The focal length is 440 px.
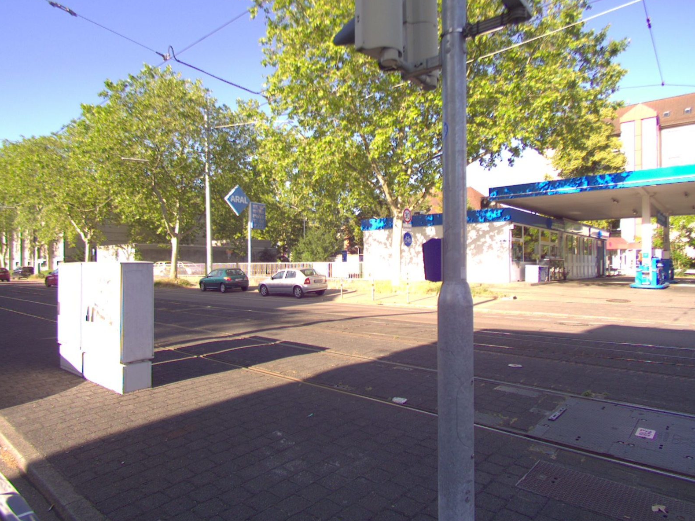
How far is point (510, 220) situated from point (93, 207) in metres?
35.7

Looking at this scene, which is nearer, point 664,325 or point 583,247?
point 664,325

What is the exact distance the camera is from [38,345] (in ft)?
25.2

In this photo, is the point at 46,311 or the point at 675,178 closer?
the point at 46,311

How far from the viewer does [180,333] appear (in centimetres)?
898

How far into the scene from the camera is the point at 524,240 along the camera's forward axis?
2467 cm

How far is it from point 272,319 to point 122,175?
81.1ft

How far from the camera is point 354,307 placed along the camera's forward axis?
52.7 ft

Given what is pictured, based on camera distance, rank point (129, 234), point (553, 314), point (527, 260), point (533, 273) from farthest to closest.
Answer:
point (129, 234), point (527, 260), point (533, 273), point (553, 314)

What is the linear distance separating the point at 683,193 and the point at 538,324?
17087mm

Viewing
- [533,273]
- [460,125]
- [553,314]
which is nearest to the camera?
[460,125]

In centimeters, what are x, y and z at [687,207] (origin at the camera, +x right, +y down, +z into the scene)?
(2042, -313, 2687)

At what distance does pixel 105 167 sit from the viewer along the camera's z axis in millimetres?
27936

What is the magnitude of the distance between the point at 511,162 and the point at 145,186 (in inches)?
1122

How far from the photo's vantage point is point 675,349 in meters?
7.00

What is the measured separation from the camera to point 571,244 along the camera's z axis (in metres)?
32.7

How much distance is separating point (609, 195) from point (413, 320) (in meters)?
16.4

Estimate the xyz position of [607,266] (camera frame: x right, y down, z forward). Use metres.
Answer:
(24.47, 0.52, 42.02)

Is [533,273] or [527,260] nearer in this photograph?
[533,273]

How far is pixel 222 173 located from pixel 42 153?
21954mm

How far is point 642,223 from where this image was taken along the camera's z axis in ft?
164

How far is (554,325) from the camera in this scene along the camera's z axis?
404 inches

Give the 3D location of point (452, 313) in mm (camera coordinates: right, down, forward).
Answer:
(3310, 1639, 13912)
